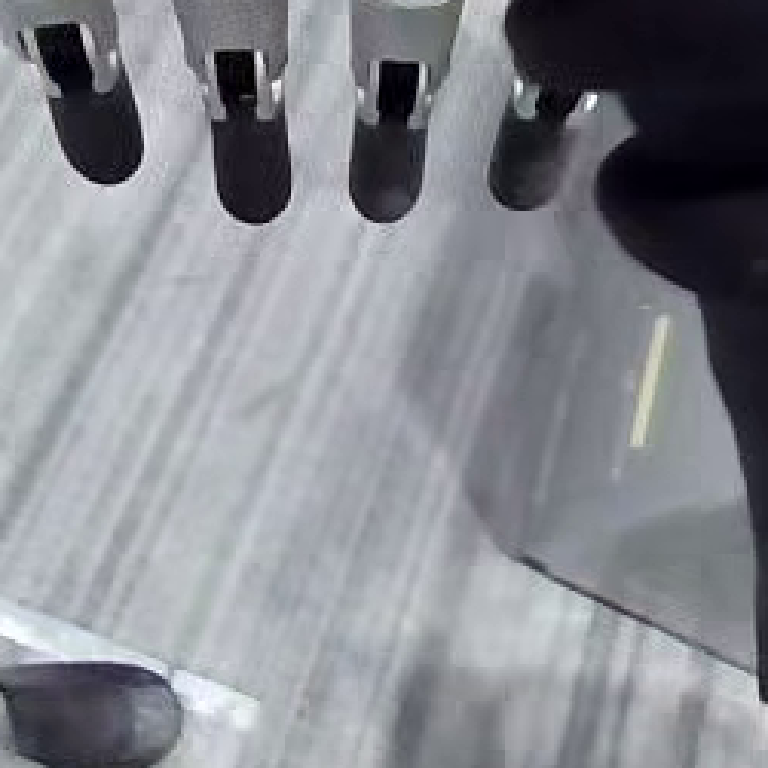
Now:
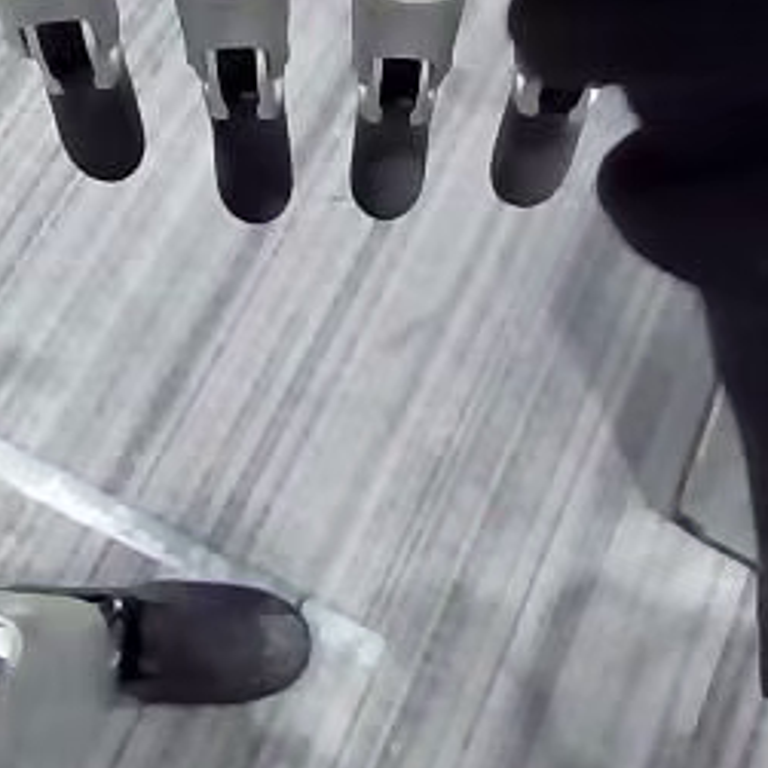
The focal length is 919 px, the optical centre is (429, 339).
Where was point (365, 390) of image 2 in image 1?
[226, 460]
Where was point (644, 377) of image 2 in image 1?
[486, 429]
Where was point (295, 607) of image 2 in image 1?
[165, 679]
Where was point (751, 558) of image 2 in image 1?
[603, 590]
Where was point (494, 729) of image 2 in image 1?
out of view
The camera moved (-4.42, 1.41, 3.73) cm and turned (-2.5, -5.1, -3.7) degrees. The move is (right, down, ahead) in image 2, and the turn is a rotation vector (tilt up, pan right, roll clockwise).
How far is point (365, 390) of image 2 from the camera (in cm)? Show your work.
In image 1: (226, 460)
Lens distortion: small
Without the rotation = (226, 460) rotated by (2.5, 5.1, 3.7) degrees = (305, 407)
Disparity in x = 305 − 365 = -60 px
Pixels from centre = 305 − 429 = -124 px
Depth = (focal length × move right − pixels from centre × move ahead) / disparity = (919 × (-4.42) − (-124) × 3.73) / (-60) = (-4061.98 − (-462.52)) / (-60) = -3599.46 / (-60) = 60.0 cm
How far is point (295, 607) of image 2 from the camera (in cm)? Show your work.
In image 1: (165, 679)
Lens distortion: small
Without the rotation = (165, 679) rotated by (2.5, 5.1, 3.7) degrees = (235, 613)
Disparity in x = 235 − 295 = -60 px
Pixels from centre = 235 − 429 = -194 px
Depth = (focal length × move right − pixels from centre × move ahead) / disparity = (919 × (-4.42) − (-194) × 3.73) / (-60) = (-4061.98 − (-723.62)) / (-60) = -3338.36 / (-60) = 55.6 cm
